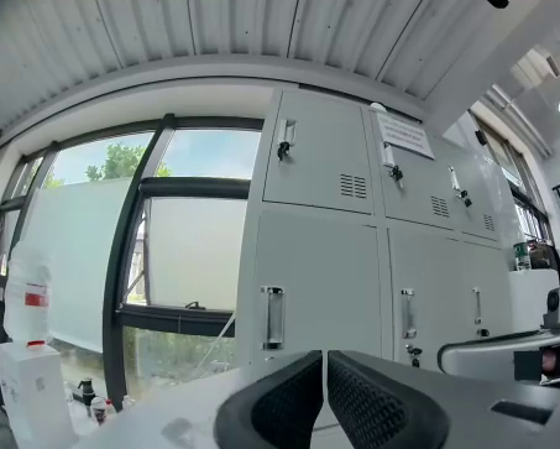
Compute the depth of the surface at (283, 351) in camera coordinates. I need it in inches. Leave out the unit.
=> 10.9
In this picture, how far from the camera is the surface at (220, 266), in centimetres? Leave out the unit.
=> 118.3
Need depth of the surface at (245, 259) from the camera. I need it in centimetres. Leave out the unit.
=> 34.9
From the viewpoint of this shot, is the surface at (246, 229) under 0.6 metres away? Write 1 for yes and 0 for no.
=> 1
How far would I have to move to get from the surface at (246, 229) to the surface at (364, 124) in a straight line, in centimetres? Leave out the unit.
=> 48.5
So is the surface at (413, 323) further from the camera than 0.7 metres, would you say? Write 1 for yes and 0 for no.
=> 0
